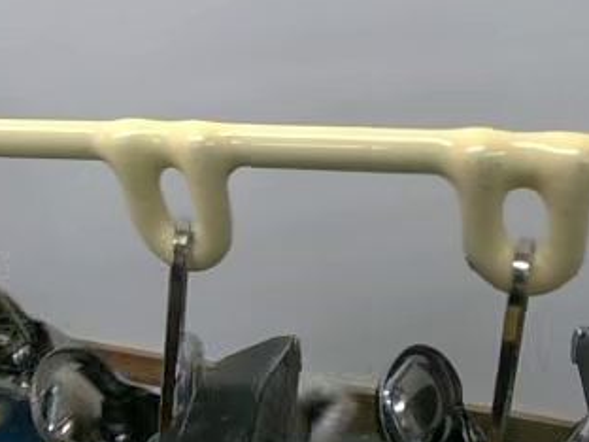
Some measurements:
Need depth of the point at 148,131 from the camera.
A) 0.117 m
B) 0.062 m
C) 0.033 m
A
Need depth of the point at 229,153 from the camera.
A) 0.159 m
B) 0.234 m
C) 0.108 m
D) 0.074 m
C
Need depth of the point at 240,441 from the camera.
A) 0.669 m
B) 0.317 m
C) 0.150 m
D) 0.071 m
D
